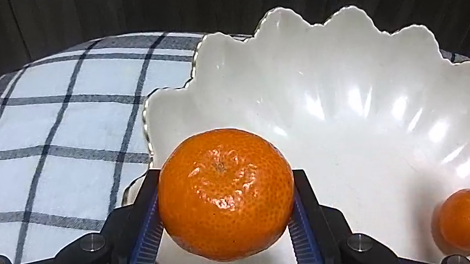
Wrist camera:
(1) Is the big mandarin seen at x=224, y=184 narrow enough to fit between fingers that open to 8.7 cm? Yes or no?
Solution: yes
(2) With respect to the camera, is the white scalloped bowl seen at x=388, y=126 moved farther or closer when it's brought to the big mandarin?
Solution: closer
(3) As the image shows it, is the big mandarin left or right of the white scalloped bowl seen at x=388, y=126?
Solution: left
